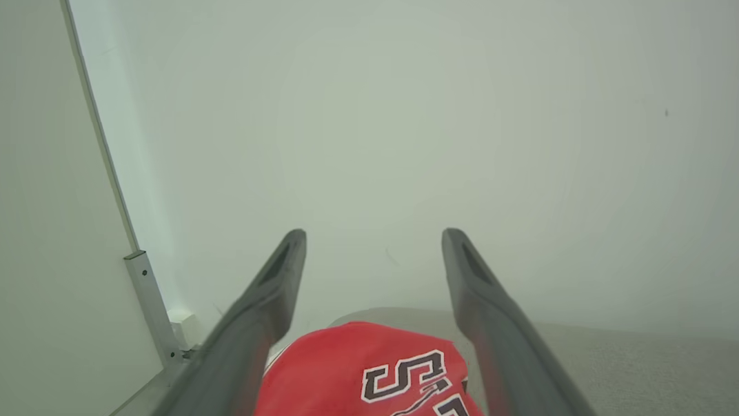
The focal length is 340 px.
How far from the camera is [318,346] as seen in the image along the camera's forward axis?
258 millimetres

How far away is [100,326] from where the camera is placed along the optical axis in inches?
25.15

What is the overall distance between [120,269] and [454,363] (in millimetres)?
742

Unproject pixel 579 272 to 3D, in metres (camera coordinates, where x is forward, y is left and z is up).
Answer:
(0.512, -0.333, -0.102)

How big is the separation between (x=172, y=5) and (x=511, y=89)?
658mm

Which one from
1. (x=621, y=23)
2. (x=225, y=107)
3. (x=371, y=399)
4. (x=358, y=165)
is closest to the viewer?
(x=371, y=399)

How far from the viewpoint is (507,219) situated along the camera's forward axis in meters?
0.536

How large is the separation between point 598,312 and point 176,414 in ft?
2.052

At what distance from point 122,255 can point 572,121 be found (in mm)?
880

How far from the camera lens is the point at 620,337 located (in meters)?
0.379

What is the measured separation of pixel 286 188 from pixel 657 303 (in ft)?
2.169

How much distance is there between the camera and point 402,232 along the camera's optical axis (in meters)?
0.605

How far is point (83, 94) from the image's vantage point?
639 mm

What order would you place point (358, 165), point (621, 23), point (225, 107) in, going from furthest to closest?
point (225, 107) > point (358, 165) > point (621, 23)

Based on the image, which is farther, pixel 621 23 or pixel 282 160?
pixel 282 160

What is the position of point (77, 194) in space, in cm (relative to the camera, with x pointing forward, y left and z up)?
(61.7, 56.0, 2.6)

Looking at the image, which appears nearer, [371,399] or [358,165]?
[371,399]

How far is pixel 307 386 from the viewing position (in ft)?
0.733

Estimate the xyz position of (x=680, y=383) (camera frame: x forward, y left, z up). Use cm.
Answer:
(28.9, -29.7, -16.7)

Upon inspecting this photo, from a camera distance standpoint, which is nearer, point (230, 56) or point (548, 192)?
point (548, 192)

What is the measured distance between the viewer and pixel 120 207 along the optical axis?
0.695 m

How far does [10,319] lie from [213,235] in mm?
371

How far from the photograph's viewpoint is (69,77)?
616 mm
